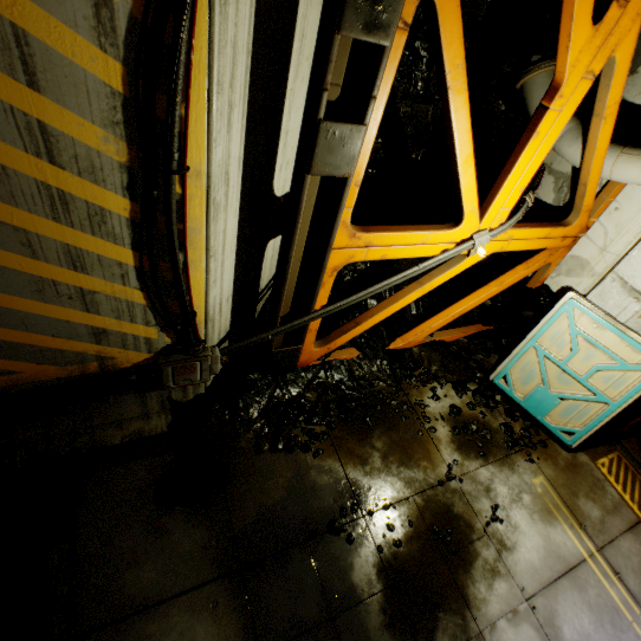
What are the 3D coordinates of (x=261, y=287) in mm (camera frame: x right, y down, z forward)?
(-820, -471, 5459)

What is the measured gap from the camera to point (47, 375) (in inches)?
158

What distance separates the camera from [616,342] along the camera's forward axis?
17.1ft

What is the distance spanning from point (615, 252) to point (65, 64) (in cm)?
693

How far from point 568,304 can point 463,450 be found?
2.69 m

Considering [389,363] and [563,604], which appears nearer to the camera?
[563,604]

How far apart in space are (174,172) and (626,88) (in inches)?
252

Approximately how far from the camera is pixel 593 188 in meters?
5.11

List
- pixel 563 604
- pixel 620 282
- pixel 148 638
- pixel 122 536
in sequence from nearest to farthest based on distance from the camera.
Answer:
pixel 148 638, pixel 122 536, pixel 563 604, pixel 620 282

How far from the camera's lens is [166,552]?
4050mm

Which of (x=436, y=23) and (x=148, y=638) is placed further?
(x=148, y=638)

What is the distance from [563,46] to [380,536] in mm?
5530

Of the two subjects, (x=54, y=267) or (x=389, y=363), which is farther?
(x=389, y=363)

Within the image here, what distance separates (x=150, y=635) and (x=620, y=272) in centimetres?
707

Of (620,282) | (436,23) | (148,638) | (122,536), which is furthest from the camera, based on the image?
(620,282)

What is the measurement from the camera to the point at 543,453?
588cm

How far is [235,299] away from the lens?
4.73 metres

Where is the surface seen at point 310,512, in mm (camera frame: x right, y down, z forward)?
(-106, 2302, 4588)

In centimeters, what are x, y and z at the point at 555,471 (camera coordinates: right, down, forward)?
(365, 233, 570)

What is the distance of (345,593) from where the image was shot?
162 inches

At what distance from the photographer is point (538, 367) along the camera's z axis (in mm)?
5939

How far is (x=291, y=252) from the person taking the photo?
3931mm

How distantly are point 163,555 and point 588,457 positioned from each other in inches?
249
